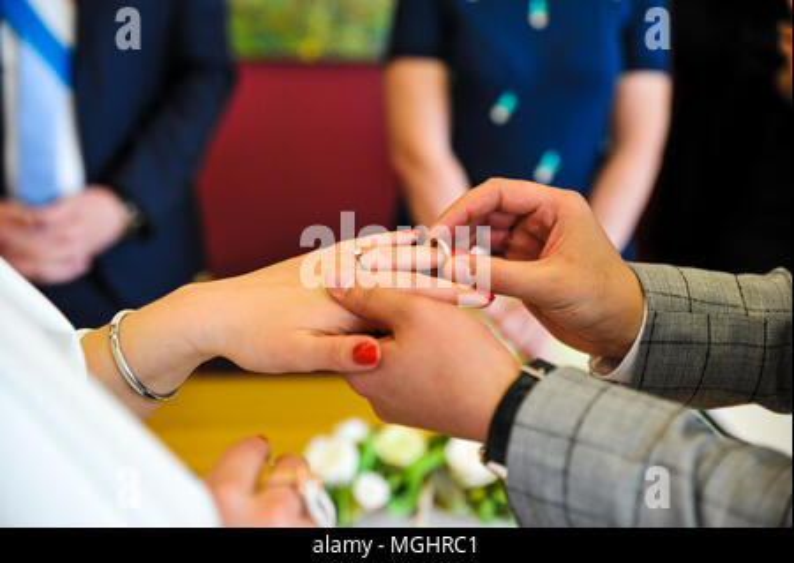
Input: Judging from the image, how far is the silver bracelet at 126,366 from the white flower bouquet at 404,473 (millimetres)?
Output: About 405 mm apart.
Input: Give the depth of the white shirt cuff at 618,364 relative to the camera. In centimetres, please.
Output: About 85.2 cm from the camera.
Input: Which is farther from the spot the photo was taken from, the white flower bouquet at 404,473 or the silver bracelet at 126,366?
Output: Probably the white flower bouquet.
